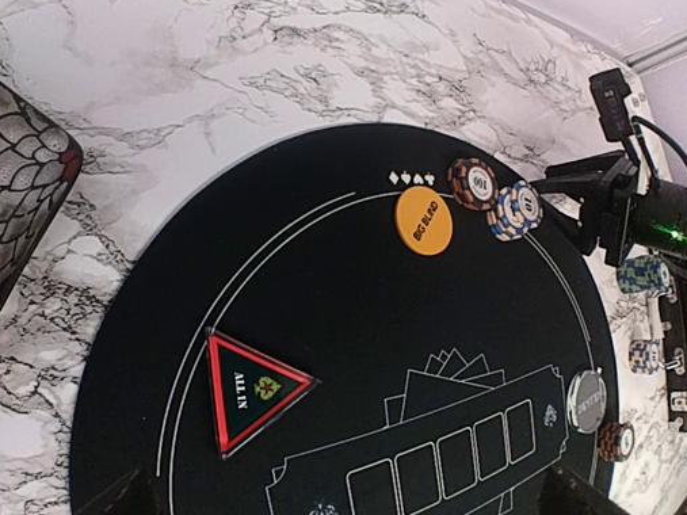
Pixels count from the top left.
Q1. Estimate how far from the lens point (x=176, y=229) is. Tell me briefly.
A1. 23.1 cm, roughly.

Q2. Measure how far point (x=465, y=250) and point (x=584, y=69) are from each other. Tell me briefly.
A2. Around 38.6 cm.

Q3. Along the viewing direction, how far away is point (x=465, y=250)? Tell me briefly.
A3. The depth is 32.9 cm.

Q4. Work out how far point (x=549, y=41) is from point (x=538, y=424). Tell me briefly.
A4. It's about 44.1 cm.

